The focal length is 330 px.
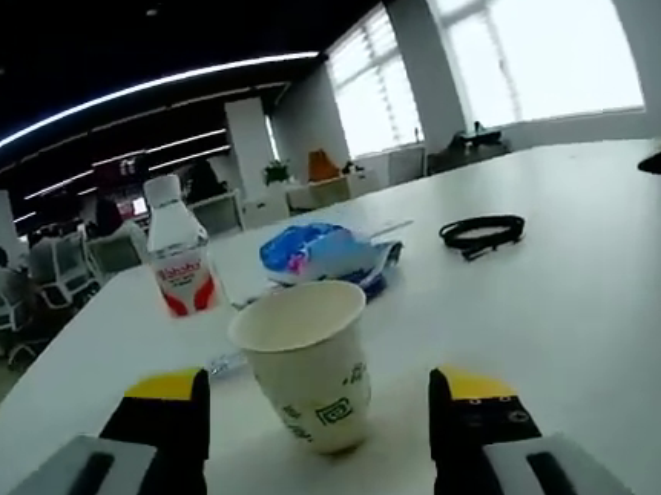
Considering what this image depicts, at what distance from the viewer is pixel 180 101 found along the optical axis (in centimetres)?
481.9

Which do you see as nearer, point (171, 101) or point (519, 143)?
point (519, 143)

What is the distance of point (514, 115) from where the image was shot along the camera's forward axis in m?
2.300

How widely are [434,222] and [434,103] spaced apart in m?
3.061

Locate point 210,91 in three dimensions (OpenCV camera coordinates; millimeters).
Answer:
(-2085, -2683, 4888)

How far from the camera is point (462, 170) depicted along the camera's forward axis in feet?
4.300

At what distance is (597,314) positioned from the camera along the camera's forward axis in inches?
7.53

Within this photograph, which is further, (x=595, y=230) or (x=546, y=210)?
(x=546, y=210)

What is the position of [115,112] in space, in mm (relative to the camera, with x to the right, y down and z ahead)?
(-3553, -2154, 4150)

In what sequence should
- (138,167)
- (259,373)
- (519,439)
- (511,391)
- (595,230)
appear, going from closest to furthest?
(519,439)
(511,391)
(259,373)
(595,230)
(138,167)

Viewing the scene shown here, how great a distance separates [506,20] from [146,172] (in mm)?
4007

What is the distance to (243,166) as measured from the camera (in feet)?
18.315

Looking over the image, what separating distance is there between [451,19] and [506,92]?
3.187 ft

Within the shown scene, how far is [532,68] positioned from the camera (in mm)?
1917

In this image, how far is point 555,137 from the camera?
6.397 ft

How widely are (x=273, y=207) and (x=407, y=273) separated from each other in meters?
3.295

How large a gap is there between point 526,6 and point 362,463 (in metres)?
2.935

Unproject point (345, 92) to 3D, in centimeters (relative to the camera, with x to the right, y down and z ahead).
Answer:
(24.8, -243.7, 471.5)

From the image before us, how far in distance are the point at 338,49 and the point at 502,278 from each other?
5.198 meters

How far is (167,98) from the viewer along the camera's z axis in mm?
4570

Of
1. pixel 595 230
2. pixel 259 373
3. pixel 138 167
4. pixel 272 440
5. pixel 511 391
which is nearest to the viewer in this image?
pixel 511 391

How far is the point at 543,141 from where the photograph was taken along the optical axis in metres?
2.073
